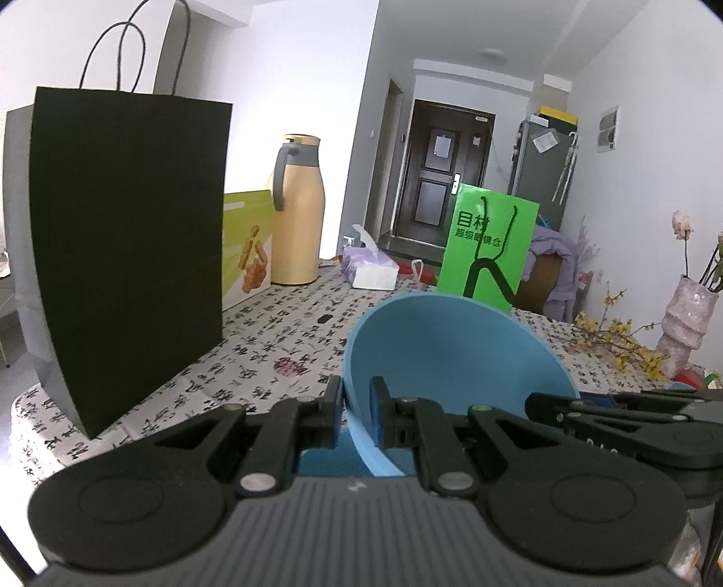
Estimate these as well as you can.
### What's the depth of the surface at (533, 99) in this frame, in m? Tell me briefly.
The camera sees the surface at (533, 99) at a depth of 3.696 meters.

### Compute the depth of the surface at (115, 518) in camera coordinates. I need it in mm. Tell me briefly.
From the lens, the surface at (115, 518) is about 38 millimeters away.

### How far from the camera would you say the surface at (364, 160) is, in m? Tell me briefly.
The distance from the camera to the surface at (364, 160) is 3.316 meters.

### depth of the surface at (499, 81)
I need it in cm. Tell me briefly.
In this image, the depth of the surface at (499, 81) is roughly 383.4 centimeters.

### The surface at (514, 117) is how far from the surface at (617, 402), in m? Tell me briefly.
Straight-line distance, the surface at (617, 402) to the surface at (514, 117): 5.398 meters.

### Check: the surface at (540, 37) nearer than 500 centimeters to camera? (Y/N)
Y

